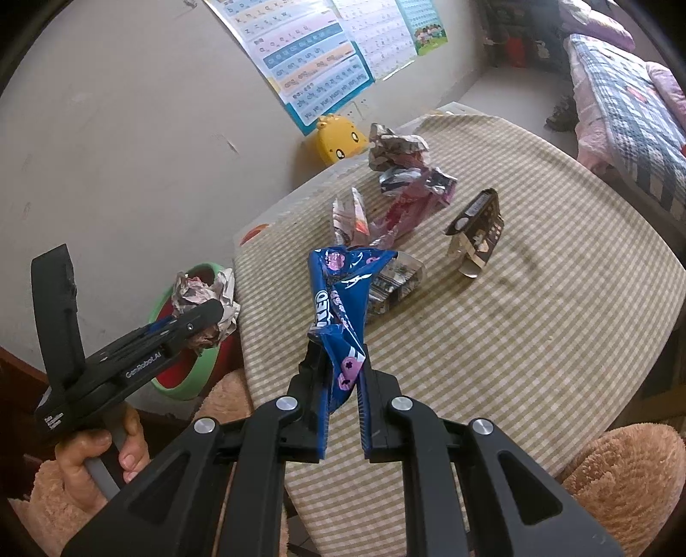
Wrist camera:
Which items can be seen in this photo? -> Grippers, wrappers, small box, checked tablecloth, bin, yellow toy-like object, wall charts, bed
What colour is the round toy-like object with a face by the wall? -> Yellow
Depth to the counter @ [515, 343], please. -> ~19.8 cm
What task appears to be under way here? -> Clearing rubbish off the table into a bin
